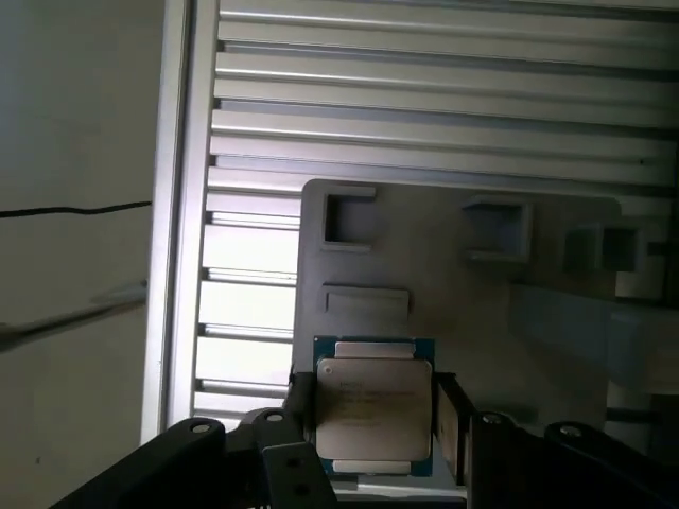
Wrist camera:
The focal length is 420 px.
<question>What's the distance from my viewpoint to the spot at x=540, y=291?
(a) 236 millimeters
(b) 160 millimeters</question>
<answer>(a)</answer>
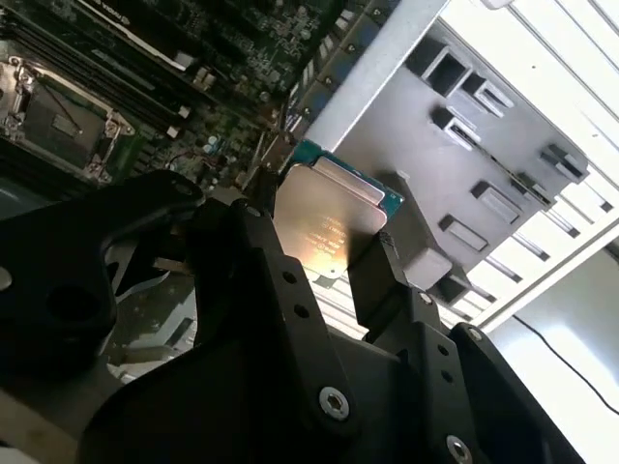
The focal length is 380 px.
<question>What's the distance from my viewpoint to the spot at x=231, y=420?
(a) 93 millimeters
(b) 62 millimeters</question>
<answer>(b)</answer>
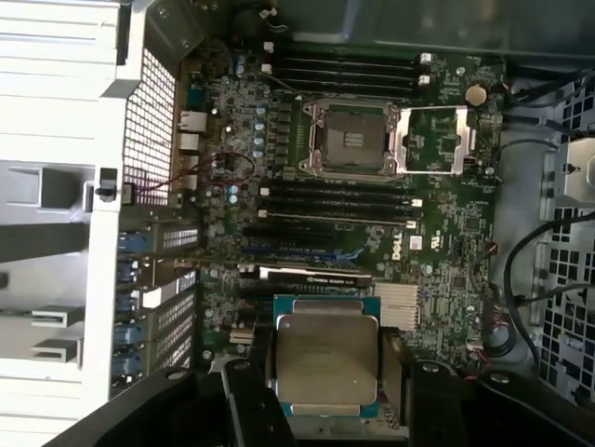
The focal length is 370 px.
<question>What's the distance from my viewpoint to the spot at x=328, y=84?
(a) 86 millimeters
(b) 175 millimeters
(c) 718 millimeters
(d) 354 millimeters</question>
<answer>(d)</answer>
